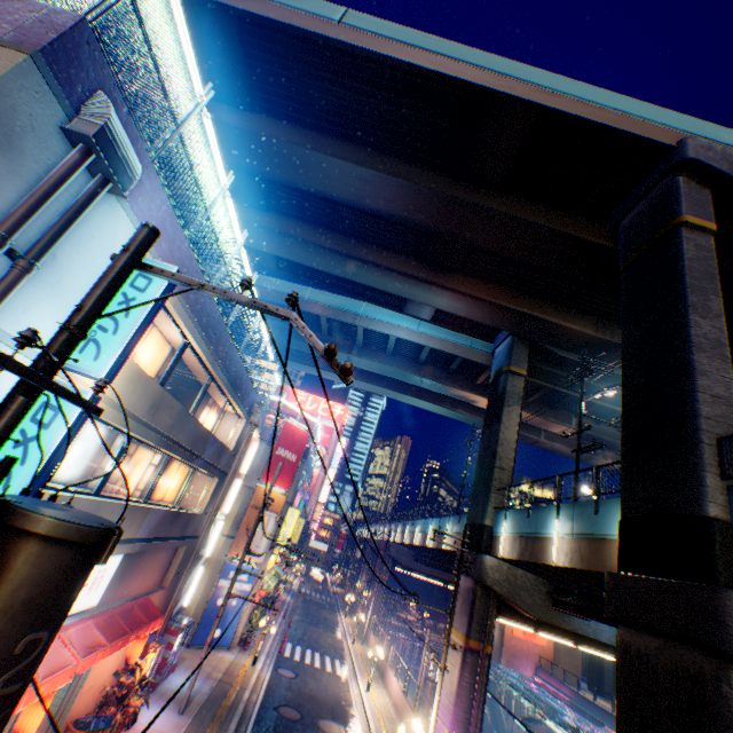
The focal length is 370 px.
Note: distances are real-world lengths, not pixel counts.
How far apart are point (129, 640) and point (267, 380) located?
14.5 metres

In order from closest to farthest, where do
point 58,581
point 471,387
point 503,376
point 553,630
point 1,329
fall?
1. point 58,581
2. point 1,329
3. point 553,630
4. point 503,376
5. point 471,387

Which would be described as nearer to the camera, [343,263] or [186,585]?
[186,585]

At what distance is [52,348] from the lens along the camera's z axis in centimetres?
334

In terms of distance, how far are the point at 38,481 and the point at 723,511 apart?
14.8 metres

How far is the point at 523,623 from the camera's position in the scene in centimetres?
2077

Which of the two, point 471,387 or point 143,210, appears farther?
point 471,387

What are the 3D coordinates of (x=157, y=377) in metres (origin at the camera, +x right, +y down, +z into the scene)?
(-6.50, 0.34, 11.40)

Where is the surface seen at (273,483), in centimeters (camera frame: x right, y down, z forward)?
(-455, 572, 1786)

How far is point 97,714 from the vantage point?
11227mm

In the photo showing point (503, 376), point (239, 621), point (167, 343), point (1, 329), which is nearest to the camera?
point (1, 329)

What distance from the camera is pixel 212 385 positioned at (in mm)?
14703

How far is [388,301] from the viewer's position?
31094 millimetres

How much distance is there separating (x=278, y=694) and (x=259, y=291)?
29133 mm

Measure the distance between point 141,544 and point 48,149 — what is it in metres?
11.3

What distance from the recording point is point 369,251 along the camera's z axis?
2520cm

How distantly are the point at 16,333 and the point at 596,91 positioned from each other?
22224mm

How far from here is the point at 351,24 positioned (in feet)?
53.0

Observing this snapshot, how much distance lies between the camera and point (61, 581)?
8.51 ft

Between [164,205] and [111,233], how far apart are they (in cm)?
154

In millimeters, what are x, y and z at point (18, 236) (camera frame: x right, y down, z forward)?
(-4512, -1688, 4758)

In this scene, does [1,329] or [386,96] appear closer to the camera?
[1,329]

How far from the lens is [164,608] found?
1577 cm
